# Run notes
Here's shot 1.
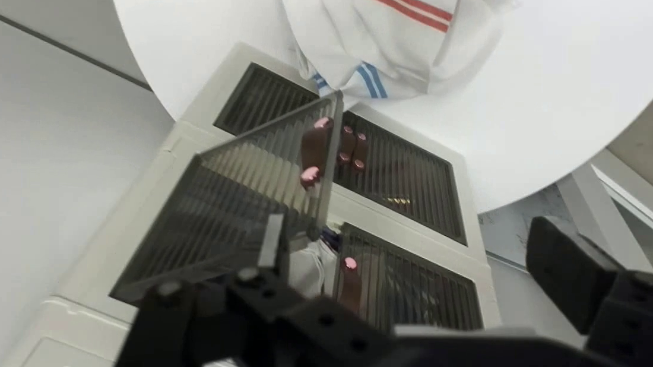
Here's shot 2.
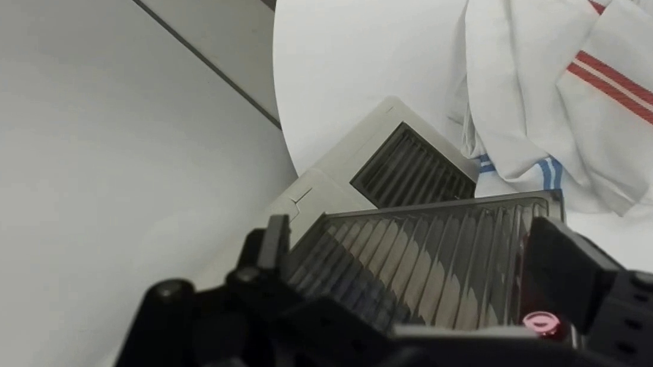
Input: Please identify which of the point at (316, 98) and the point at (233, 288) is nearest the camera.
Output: The point at (233, 288)
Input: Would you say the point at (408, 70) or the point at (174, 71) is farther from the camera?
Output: The point at (174, 71)
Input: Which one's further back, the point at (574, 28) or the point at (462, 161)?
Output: The point at (462, 161)
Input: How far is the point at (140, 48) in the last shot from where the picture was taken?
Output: Roughly 93.5 centimetres
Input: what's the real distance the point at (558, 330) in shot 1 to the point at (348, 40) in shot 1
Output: Roughly 94.1 centimetres
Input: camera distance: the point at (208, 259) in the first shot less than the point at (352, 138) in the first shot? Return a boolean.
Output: True
